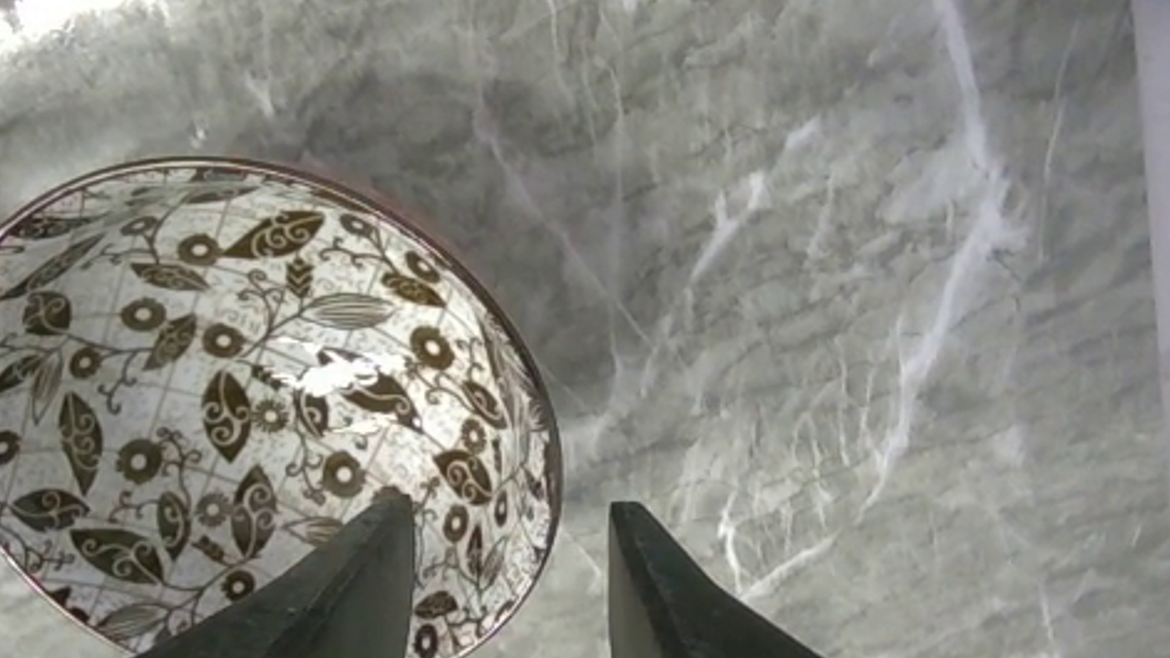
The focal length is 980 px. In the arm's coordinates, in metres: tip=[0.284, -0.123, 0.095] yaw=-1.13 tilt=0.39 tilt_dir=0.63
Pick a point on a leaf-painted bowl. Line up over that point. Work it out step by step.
Leaf-painted bowl: at (199, 356)
Going straight down, the gripper lands at: (527, 416)
Gap right in the picture: about -0.079 m
Gap up in the picture: about -0.009 m (measured parallel to the ground, though from here the point appears above the landing spot)
Picture right, in the arm's axes = (cos(yaw), sin(yaw)) = (cos(-1.13), sin(-1.13)) = (0.427, -0.904)
Picture up, in the arm's axes = (-sin(yaw), cos(yaw)) = (0.904, 0.427)
Move = gap right * picture right + gap up * picture up = -0.079 * (0.427, -0.904) + (-0.009) * (0.904, 0.427) = (-0.042, 0.068) m
New position = tip + move = (0.284, -0.123) + (-0.042, 0.068) = (0.242, -0.055) m
Distance to move = sqrt((-0.042)^2 + 0.068^2) = 0.080 m
Lined up already (within 0.02 m)? 0.080 >= 0.02, so no
